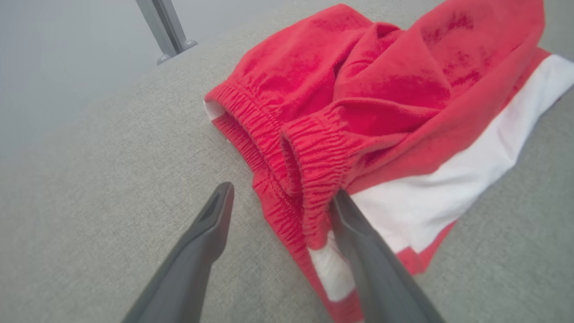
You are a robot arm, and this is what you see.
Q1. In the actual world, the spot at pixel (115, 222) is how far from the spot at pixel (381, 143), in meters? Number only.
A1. 0.164

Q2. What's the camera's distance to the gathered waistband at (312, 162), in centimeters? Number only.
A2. 9.7

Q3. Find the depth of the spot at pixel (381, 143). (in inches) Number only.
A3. 4.3

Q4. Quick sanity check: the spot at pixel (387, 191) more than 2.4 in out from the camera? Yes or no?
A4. yes

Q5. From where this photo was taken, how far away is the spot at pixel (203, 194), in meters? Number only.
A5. 0.148

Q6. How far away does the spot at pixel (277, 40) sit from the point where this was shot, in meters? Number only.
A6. 0.166

